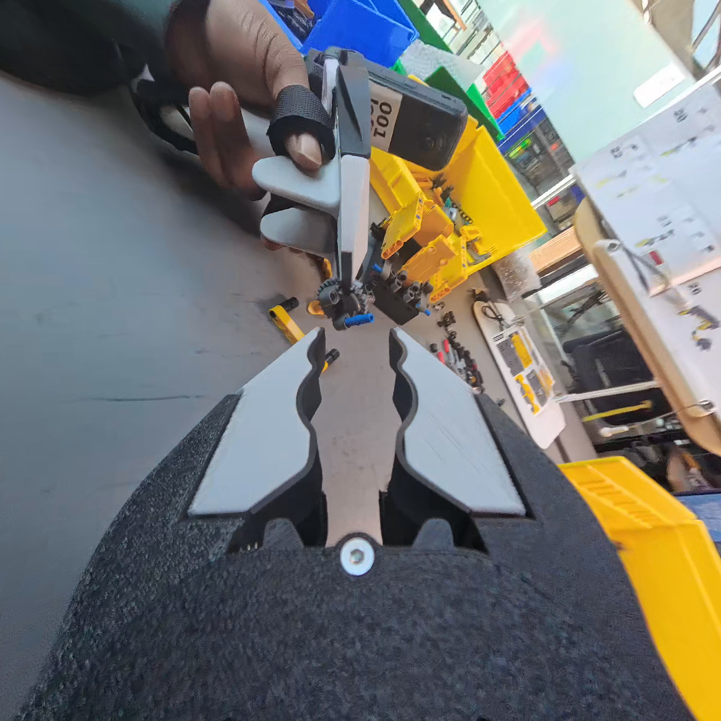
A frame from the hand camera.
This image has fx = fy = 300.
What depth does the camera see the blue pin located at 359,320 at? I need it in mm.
Close to 154 millimeters.
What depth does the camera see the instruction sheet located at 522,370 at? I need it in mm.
Close to 447 millimeters.
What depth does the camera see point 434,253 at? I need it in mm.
Close to 256 millimeters.
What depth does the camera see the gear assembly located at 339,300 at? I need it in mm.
Close to 158 millimeters.
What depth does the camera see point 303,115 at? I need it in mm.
Close to 147 millimeters.
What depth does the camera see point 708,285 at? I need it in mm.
Close to 315 millimeters.
